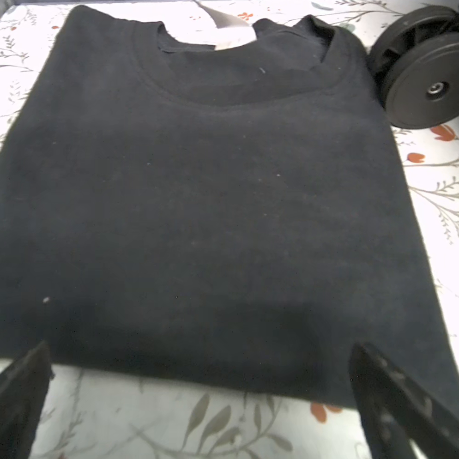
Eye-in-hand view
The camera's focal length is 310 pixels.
Robot self-check: advance 1 in in gripper direction; still short of the black garment located at [184, 228]?
Yes.
